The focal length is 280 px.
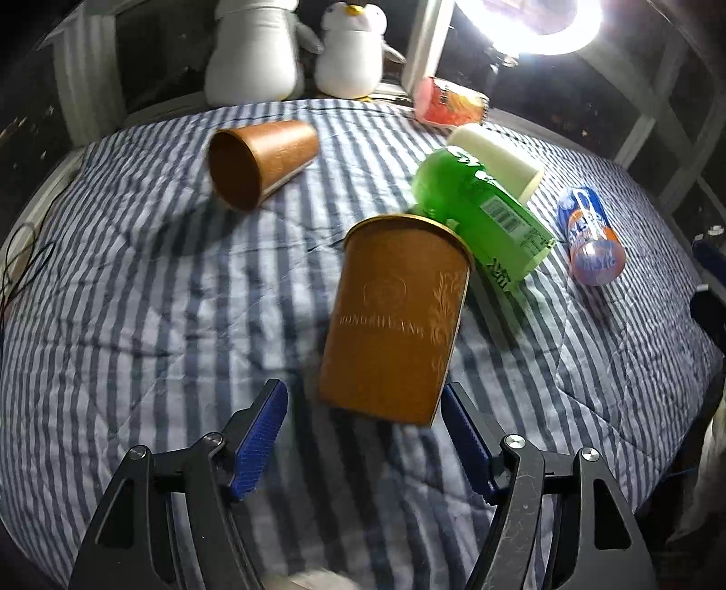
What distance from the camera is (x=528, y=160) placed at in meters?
0.21

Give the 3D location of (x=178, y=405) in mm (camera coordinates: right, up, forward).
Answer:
(-108, -56, 128)

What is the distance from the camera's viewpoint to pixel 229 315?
0.16 metres

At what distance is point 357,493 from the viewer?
12.3cm

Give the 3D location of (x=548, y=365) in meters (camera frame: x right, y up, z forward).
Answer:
(0.140, -0.043, 0.177)

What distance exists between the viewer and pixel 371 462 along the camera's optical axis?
0.433ft

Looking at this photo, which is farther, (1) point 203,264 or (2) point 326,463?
(1) point 203,264

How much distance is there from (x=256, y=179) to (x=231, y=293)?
11.2 cm

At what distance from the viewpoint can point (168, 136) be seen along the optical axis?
27.7 centimetres

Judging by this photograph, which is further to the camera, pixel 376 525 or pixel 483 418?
pixel 376 525

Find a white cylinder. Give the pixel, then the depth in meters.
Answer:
(497, 161), 0.220 meters

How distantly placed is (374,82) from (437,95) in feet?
0.54

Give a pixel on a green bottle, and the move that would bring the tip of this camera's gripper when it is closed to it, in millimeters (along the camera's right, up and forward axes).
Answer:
(481, 213), offset (85, 104, 51)

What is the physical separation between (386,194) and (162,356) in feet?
0.76

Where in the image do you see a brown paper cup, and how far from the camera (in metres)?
[395, 318], 0.110 metres

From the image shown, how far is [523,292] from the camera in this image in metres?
0.21

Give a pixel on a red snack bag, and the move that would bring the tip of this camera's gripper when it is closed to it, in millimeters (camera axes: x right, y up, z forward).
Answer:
(449, 102), offset (125, 336, 182)

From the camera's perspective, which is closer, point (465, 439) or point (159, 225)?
point (465, 439)

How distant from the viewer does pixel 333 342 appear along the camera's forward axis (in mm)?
120

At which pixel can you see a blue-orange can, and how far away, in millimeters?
(590, 236), 205 millimeters

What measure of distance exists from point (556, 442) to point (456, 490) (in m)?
0.08

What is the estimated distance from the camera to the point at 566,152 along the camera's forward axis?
18.44 inches
